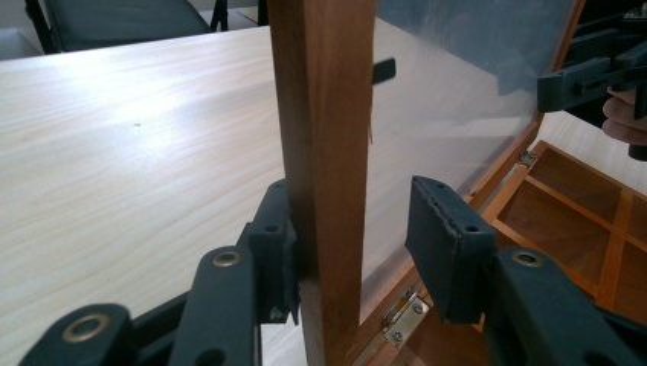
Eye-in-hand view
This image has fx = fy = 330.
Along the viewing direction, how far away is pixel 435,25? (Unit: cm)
about 8.2 cm
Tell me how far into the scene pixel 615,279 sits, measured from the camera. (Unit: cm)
about 17.4 cm
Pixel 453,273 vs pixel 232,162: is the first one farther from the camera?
no
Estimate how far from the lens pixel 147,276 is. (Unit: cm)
about 17.5 cm
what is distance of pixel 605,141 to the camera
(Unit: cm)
about 41.7 cm
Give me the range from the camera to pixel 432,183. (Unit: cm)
about 9.0 cm
